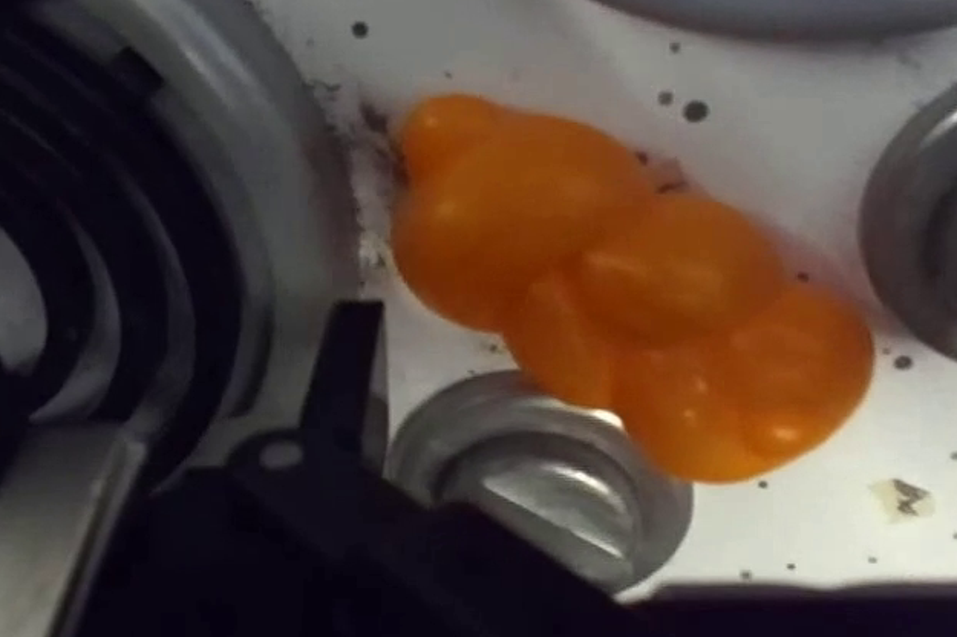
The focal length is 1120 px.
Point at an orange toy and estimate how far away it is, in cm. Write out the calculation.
Pixel: (643, 305)
Edges: (399, 140), (835, 429)
Size in pixels = √((835 − 399)² + (429 − 140)²) = 523 px
Physical size ≈ 7.6 cm
Distance from the camera = focal length × physical size / size in pixels = 1120 × 7.6 / 523 = 16.3 cm
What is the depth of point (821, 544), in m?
0.206
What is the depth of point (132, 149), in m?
0.158
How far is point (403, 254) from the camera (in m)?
0.159
